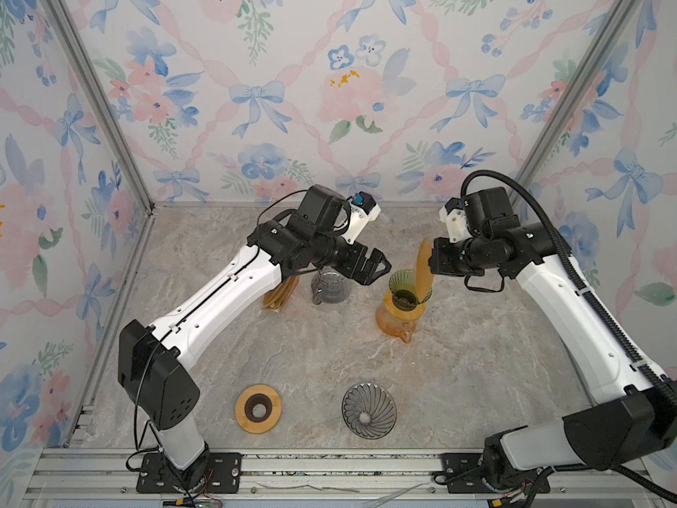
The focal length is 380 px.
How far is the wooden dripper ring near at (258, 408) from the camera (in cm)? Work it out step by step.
Real size ≈ 10.2 cm
Opposite edges: (235, 408), (282, 408)
Apparent size = 282 - 235 = 47 px
Distance from the camera = focal length × real size / apparent size = 380 × 10.2 / 47 = 82.5 cm
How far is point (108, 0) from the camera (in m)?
0.822
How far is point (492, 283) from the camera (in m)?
1.056
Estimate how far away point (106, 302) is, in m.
1.039
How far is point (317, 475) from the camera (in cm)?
76.6
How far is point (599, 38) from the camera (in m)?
0.865
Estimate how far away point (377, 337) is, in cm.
95.3
